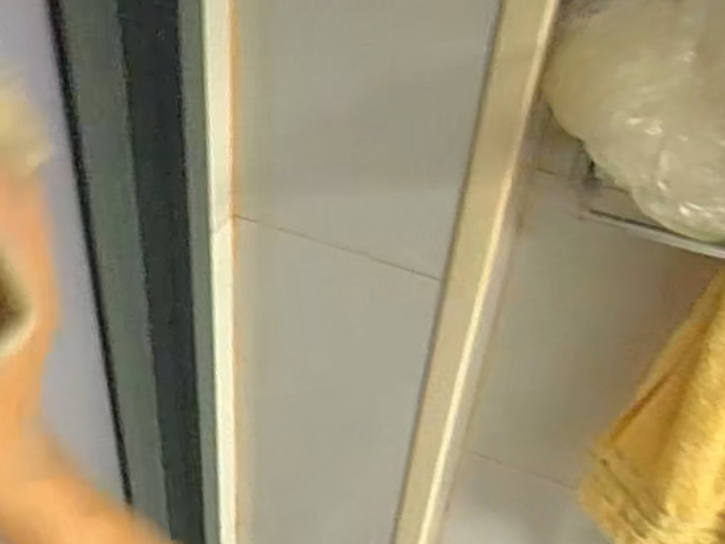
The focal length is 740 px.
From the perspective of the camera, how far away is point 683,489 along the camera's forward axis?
0.655 m

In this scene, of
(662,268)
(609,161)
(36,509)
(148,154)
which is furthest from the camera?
(662,268)

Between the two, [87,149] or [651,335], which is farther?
[651,335]

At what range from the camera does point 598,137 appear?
0.407 m

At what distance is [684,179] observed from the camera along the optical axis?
1.258 ft

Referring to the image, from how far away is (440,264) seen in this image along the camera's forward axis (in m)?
0.531

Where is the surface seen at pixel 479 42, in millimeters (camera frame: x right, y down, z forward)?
(70, -137, 440)

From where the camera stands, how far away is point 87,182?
484mm

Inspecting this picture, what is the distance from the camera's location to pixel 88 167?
18.93 inches

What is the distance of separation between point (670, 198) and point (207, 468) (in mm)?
487

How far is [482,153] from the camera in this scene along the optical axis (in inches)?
18.71

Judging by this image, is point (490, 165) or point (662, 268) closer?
point (490, 165)

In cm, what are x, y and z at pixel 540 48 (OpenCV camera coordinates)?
(10.3, -13.0, 42.8)

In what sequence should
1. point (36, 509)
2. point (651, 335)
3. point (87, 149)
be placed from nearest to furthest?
point (36, 509) → point (87, 149) → point (651, 335)

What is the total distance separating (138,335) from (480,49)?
13.87 inches

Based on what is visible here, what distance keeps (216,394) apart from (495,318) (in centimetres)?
34.0

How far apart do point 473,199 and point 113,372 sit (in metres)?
0.312

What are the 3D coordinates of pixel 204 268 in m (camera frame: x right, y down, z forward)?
(-0.122, -0.003, 0.563)

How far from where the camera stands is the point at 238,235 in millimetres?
594

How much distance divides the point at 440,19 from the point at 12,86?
0.844ft

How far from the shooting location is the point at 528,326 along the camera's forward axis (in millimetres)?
815

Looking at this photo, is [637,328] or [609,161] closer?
[609,161]
